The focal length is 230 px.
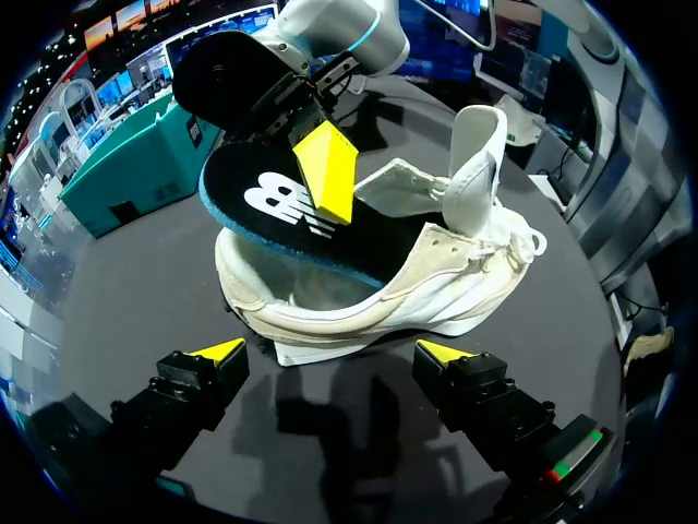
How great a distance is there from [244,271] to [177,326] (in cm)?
17.1

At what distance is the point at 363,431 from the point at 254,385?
99 millimetres

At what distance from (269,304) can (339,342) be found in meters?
0.064

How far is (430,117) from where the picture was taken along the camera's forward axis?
430 millimetres

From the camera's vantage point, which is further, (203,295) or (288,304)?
(203,295)

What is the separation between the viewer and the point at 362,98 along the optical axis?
49.1cm

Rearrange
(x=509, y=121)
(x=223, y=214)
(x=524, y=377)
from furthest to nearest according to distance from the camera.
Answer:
(x=509, y=121) → (x=524, y=377) → (x=223, y=214)

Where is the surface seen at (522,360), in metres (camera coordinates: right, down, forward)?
(0.183, 0.100, 0.163)

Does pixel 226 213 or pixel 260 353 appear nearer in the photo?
pixel 226 213

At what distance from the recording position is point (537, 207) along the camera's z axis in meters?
0.275

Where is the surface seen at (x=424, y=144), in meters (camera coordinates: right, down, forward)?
(0.148, -0.208, 0.355)

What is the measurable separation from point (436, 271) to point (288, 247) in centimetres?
8.2

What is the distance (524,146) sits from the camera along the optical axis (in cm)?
126.3

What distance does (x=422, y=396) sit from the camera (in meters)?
0.160

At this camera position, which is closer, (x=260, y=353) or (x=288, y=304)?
(x=288, y=304)

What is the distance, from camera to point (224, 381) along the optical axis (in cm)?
7.7

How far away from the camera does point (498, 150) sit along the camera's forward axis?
75mm

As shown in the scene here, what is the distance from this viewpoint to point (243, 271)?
103 millimetres

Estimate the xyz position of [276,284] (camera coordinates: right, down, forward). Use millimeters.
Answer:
(-34, 12, 118)

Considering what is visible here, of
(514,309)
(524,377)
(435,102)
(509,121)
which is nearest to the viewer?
(524,377)

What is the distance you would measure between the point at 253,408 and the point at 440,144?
0.469 m

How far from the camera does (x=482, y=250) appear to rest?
0.400 ft

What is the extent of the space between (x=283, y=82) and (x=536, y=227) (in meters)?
0.363
